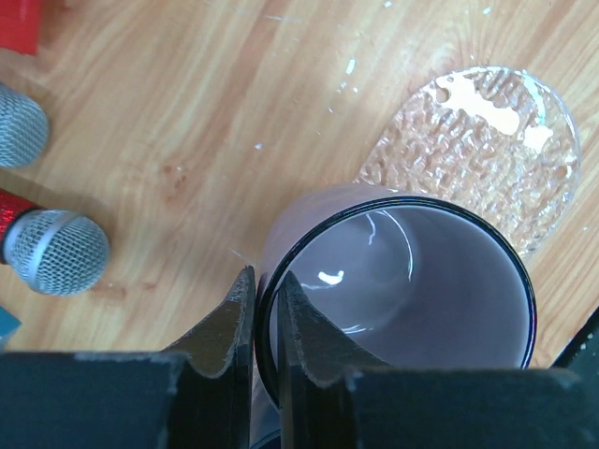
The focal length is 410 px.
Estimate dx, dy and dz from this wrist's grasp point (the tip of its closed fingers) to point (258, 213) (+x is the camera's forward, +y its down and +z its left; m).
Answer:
(0.104, -0.025, 0.014)

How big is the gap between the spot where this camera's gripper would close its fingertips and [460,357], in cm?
7.8

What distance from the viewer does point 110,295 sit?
263mm

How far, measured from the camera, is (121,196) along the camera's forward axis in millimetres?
249

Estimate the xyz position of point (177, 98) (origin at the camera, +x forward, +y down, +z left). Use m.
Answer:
(0.238, -0.075, 0.073)

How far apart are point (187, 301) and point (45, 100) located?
0.504 ft

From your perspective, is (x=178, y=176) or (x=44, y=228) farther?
(x=178, y=176)

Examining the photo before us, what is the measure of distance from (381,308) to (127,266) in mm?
166

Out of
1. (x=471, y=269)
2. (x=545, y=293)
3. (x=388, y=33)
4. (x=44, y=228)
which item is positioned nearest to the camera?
(x=471, y=269)

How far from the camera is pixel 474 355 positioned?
15.0cm

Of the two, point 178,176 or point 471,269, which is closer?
point 471,269

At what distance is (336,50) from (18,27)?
0.557ft

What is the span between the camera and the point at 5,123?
201 millimetres

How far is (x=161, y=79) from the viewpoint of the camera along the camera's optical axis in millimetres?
236

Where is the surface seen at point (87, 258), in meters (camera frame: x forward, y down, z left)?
(0.220, 0.019, 0.120)

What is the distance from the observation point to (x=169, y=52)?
0.233 metres

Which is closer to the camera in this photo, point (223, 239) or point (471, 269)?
point (471, 269)

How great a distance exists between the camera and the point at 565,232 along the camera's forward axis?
257mm

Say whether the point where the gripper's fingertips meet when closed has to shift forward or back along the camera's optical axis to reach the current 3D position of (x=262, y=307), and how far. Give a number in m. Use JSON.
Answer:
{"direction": "back", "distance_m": 0.034}

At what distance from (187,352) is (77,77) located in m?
0.227

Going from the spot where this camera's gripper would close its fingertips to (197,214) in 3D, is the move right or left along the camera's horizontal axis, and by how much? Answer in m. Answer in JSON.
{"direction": "left", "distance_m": 0.053}

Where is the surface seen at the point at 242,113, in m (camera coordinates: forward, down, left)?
(0.240, -0.066, 0.034)

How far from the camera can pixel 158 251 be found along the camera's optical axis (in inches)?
10.12

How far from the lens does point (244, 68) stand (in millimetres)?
235

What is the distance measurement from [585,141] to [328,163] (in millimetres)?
149

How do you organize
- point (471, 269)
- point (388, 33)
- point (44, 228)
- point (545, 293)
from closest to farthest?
point (471, 269), point (44, 228), point (388, 33), point (545, 293)

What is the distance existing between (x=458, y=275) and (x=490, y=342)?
0.090 feet
